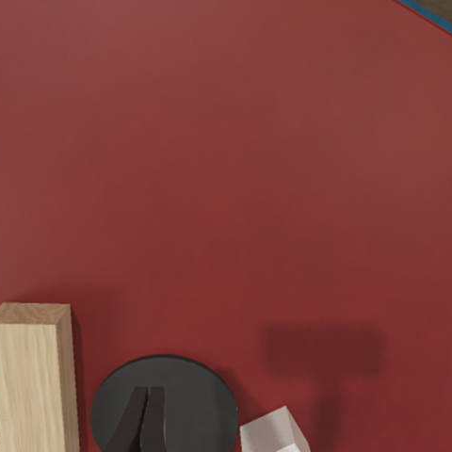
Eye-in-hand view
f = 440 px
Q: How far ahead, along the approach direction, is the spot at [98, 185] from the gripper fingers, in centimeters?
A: 10.7
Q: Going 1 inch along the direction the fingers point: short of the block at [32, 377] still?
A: Yes
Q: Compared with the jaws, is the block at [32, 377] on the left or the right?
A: left
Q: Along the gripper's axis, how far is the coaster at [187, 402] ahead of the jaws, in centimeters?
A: 10.6
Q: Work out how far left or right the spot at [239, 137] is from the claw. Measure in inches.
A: right by 1.3
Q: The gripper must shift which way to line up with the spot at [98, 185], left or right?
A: left
